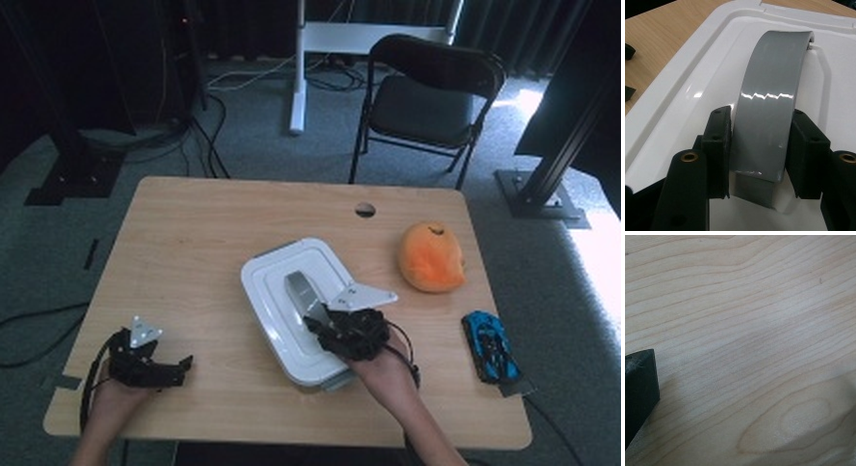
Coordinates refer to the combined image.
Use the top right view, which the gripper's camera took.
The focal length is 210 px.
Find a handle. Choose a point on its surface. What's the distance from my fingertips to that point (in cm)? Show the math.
Where the fingertips would meet: pixel (751, 127), depth ≈ 11.2 cm
Handle: pixel (769, 115), depth ≈ 7.5 cm
Forward = object depth - fingertip depth = 7.5 - 11.2 = -3.7 cm
Right of the fingertips ≈ 0.4 cm
Down from the fingertips ≈ -0.6 cm
Straight-line distance = √(forward² + right² + down²) = √((-3.7)² + 0.4² + (-0.6)²) = 3.8 cm
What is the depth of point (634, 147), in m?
0.103
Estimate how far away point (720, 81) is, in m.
0.149
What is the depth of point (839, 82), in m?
0.135
